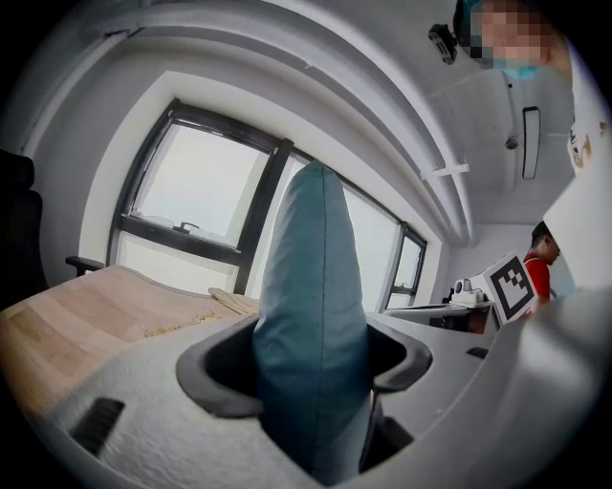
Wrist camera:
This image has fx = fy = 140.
What's the depth of the spot at column 292, row 160 in this frame? [cm] No need to be exact.
107

the camera and the spot at column 254, row 182 less than 180 centimetres apart? (Y/N)
Y

Need depth of the spot at column 193, row 265 from the camera. [cm] No need to be exact.
80

